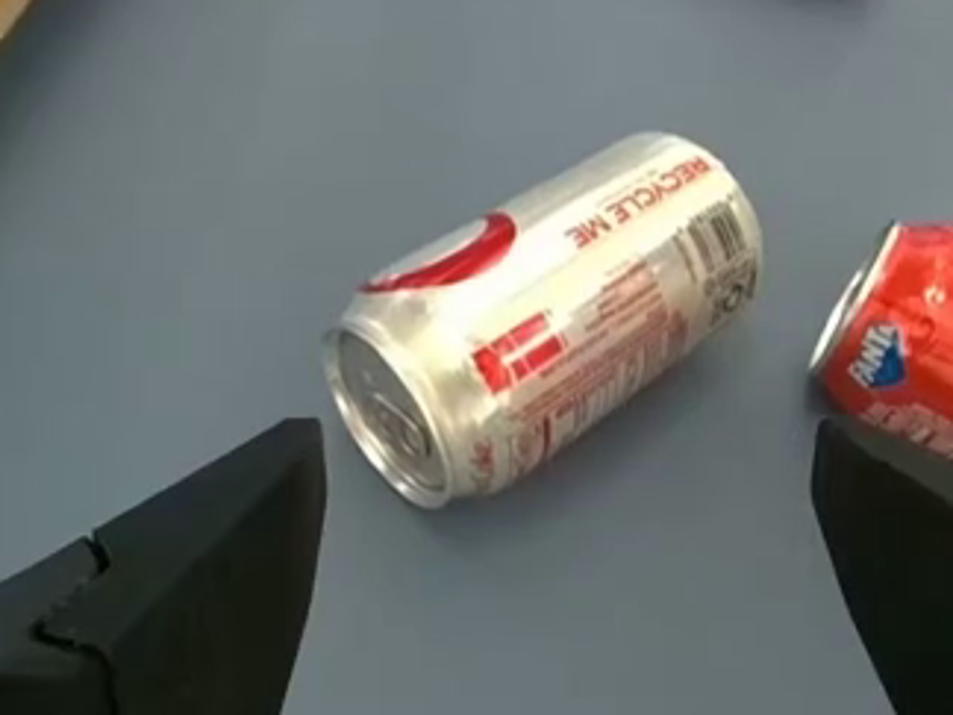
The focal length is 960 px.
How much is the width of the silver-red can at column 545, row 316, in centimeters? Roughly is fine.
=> That'd be about 6 cm.
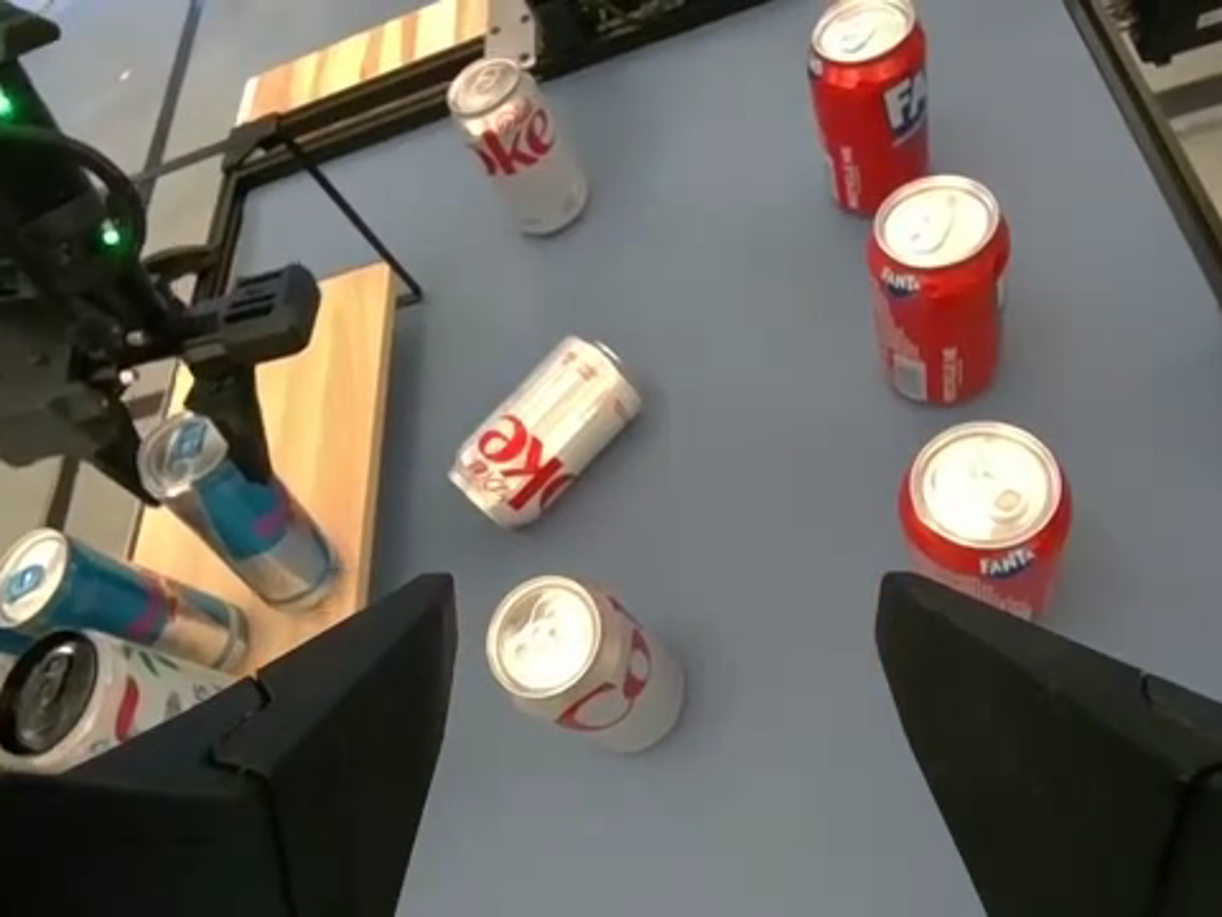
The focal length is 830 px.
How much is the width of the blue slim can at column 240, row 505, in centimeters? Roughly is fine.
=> That'd be about 4 cm.
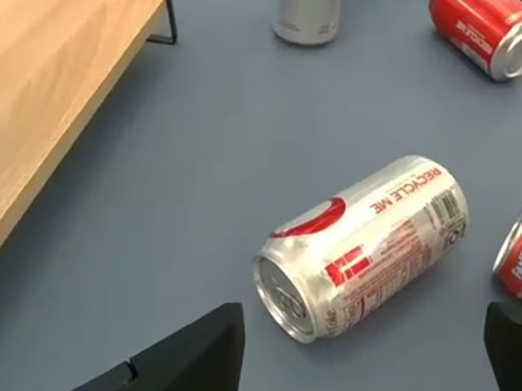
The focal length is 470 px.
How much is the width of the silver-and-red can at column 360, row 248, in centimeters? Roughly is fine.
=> That'd be about 6 cm.
